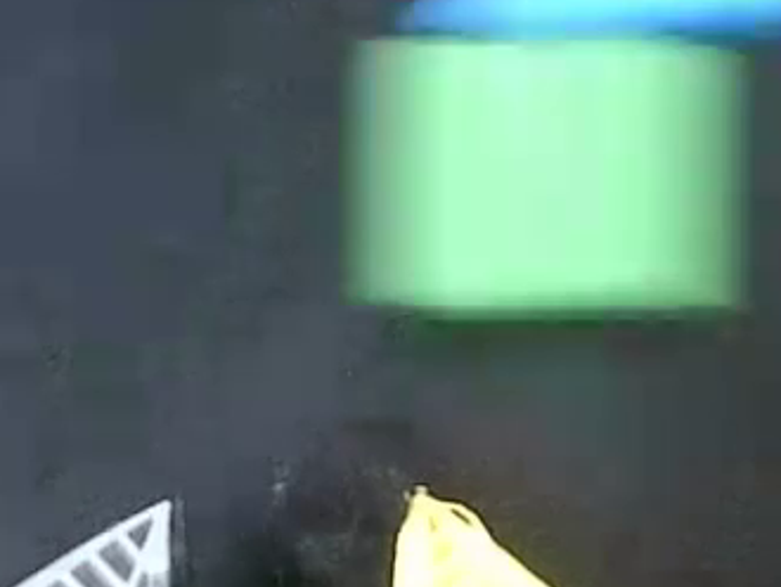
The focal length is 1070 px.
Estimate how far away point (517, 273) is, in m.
0.142
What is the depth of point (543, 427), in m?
0.140
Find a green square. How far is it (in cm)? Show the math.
Pixel: (533, 178)
Opposite edges: (352, 176), (740, 180)
Span in pixels = √((740 − 352)² + (180 − 176)²) = 388 px
Actual span ≈ 5.1 cm
Distance = focal length × actual span ÷ span in pixels = 1070 × 5.1 ÷ 388 = 14.1 cm
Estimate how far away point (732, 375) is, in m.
0.141
